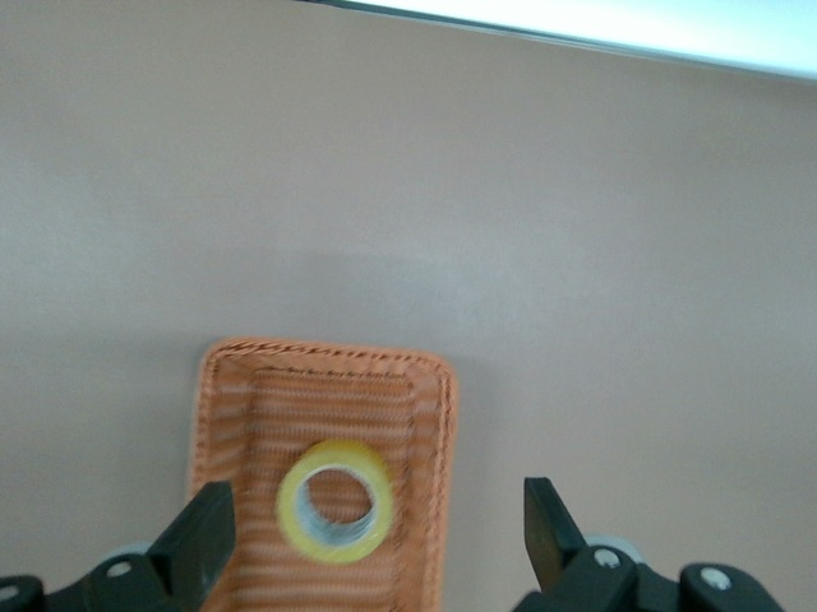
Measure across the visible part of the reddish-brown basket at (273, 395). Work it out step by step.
Actual size ≈ 24.4 cm
Opposite edges: (190, 470), (447, 492)
Size in pixels = √((447 - 190)² + (492 - 470)²) = 258 px
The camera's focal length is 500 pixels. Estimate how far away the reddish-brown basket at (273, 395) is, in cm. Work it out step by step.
Depth = focal length × actual size / size in pixels = 500 × 24.4 / 258 = 47.3 cm
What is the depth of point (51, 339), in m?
0.512
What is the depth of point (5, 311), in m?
0.510
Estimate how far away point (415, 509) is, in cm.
50.5
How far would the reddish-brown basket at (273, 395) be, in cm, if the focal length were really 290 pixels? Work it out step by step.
Depth = focal length × actual size / size in pixels = 290 × 24.4 / 258 = 27.4 cm
